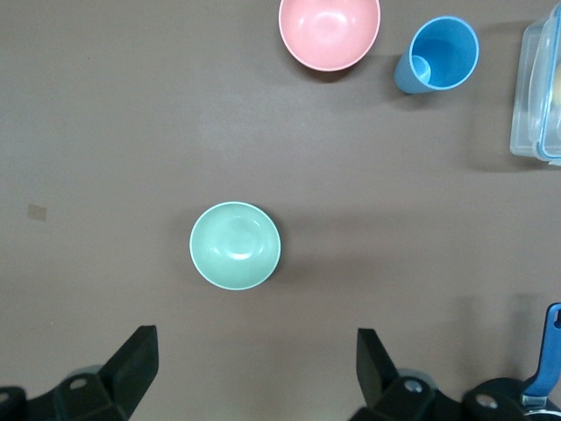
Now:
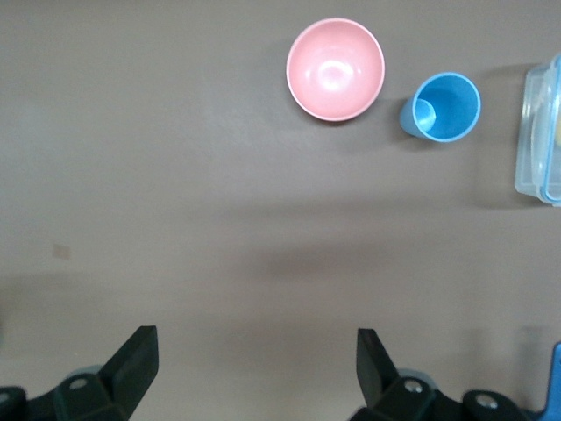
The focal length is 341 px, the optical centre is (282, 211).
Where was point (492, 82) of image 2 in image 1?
[488, 39]
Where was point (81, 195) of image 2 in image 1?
[60, 151]
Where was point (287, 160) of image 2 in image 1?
[279, 116]
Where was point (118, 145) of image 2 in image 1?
[100, 98]
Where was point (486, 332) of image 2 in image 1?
[479, 299]
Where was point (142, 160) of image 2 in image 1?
[125, 115]
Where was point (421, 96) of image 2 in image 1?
[417, 51]
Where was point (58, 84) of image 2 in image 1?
[34, 30]
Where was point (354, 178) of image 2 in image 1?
[347, 137]
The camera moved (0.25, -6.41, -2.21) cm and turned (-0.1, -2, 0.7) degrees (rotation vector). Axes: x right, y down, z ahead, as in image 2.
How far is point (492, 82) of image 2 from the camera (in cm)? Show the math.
In image 1: (488, 39)
Lens distortion: small
Without the rotation = (488, 39) rotated by (0.1, 2, -0.7) degrees = (503, 32)
Disparity in y = 32 - 82 = -50 px
Pixels from centre = 32 - 211 = -179 px
Depth = (focal length * move down - pixels from centre * move ahead) / disparity = (341 * (-6.41) - (-179) * (-2.21)) / (-50) = (-2185.81 - 395.59) / (-50) = -2581.4 / (-50) = 51.6 cm
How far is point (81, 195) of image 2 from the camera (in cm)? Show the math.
In image 1: (60, 151)
Lens distortion: small
Without the rotation = (60, 151) rotated by (0.1, 2, -0.7) degrees = (76, 154)
Disparity in y = 154 - 195 = -41 px
Pixels from centre = 154 - 211 = -57 px
Depth = (focal length * move down - pixels from centre * move ahead) / disparity = (341 * (-6.41) - (-57) * (-2.21)) / (-41) = (-2185.81 - 125.97) / (-41) = -2311.78 / (-41) = 56.4 cm
